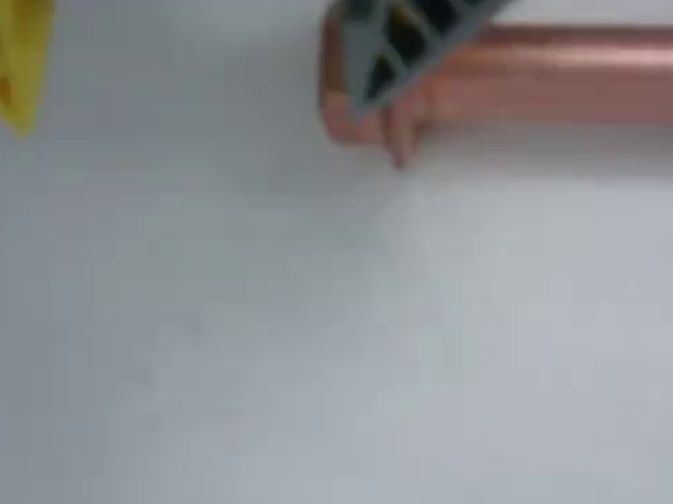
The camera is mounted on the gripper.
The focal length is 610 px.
In camera coordinates, pixel (374, 478) has a depth of 0.161 metres.
The estimated depth of pixel (575, 50) from the camera is 0.135 metres.
The estimated depth of pixel (624, 219) from the camera is 0.170 metres.
The photo places pixel (555, 129) at a depth of 0.170 metres.
The camera's distance to pixel (169, 141) comes out to 0.163 metres.
